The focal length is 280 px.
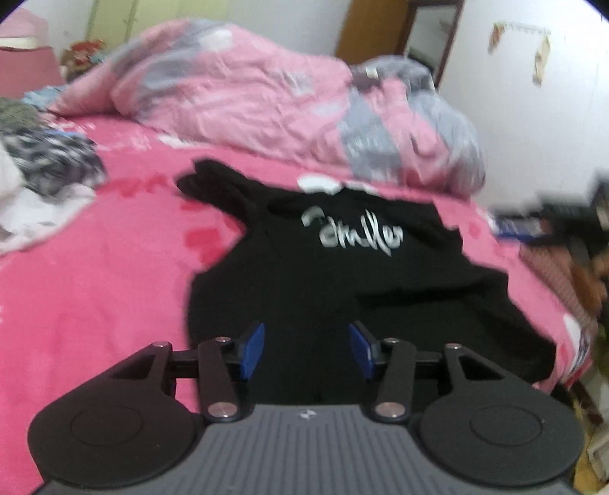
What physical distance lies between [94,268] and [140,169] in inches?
11.04

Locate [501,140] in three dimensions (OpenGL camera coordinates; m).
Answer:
(1.192, 0.720, -1.308)

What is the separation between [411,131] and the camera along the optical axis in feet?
2.170

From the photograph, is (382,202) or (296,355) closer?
(296,355)

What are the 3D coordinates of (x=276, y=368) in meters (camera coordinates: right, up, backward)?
(-0.022, -0.082, -0.197)

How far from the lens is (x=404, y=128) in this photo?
0.655 metres

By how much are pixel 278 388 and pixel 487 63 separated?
86.21 inches

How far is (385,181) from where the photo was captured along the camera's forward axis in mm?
663

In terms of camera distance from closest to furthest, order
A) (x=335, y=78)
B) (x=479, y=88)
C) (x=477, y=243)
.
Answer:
(x=477, y=243) → (x=335, y=78) → (x=479, y=88)

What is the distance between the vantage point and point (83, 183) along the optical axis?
31.2cm

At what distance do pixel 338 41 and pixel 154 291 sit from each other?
252.5 centimetres

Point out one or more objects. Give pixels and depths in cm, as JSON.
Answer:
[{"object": "pink bedsheet", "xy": [95, 286], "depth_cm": 20.3}, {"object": "black T-shirt", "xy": [327, 289], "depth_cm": 29.2}]

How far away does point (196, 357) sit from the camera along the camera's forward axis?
0.287 ft

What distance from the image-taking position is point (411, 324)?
271 mm

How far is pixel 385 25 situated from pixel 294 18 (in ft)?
2.741

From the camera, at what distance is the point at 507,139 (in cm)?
126.6

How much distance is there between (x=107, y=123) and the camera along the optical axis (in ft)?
2.024

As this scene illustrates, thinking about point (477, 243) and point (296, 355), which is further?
point (477, 243)
